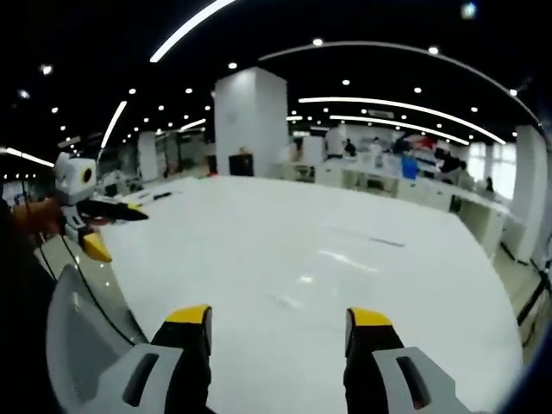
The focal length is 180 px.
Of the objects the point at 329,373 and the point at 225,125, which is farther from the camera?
the point at 225,125

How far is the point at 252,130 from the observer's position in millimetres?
2613

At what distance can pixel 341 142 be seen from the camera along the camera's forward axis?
3.893m

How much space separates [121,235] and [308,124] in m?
5.700

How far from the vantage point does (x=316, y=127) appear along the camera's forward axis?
502.8 centimetres

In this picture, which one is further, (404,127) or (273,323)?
(404,127)

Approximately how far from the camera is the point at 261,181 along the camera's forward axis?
52.88 inches

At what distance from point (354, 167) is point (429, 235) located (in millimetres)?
1917

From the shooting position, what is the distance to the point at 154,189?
4.149ft

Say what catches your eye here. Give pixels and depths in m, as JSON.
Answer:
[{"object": "bag", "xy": [333, 276], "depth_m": 0.382}]

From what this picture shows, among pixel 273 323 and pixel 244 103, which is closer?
pixel 273 323

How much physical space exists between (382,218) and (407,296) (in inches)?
17.97

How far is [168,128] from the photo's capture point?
14.769ft

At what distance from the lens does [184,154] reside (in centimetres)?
491.2

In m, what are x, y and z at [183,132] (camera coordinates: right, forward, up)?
(-3.011, 4.832, 2.895)

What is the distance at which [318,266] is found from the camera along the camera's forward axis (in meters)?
0.417

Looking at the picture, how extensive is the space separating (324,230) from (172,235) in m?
0.519

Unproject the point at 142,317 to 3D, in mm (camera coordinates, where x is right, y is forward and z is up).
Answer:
(-258, 246, -184)
